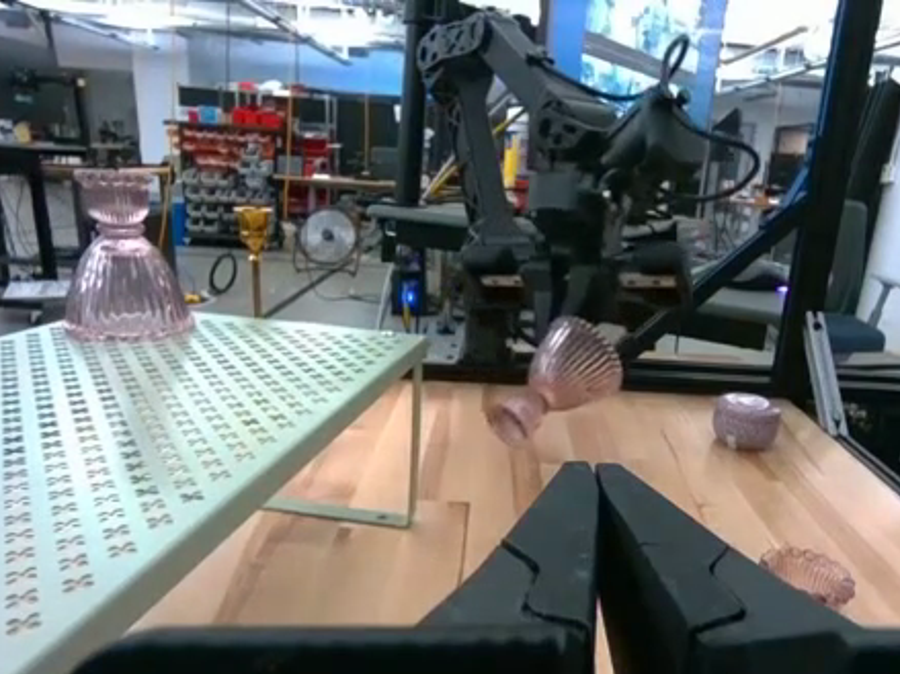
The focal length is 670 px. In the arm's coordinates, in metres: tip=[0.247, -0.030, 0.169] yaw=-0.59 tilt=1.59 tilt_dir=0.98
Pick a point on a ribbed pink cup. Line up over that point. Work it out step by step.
Ribbed pink cup: pixel (126, 306)
Where the gripper would land: below the picture
Gap right in the picture ≈ -0.212 m
Gap up in the picture ≈ 0.221 m
Picture right, in the arm's axes = (cos(yaw), sin(yaw)) = (cos(-0.59), sin(-0.59)) = (0.831, -0.556)
Picture up, in the arm's axes = (-sin(yaw), cos(yaw)) = (0.556, 0.831)
Move = gap right * picture right + gap up * picture up = -0.212 * (0.831, -0.556) + 0.221 * (0.556, 0.831) = (-0.053, 0.302) m
Target = tip + move = (0.247, -0.030) + (-0.053, 0.302) = (0.194, 0.272) m
Distance to move = sqrt((-0.053)^2 + 0.302^2) = 0.307 m
Lined up before moving (within 0.02 m)? 0.307 >= 0.02, so no
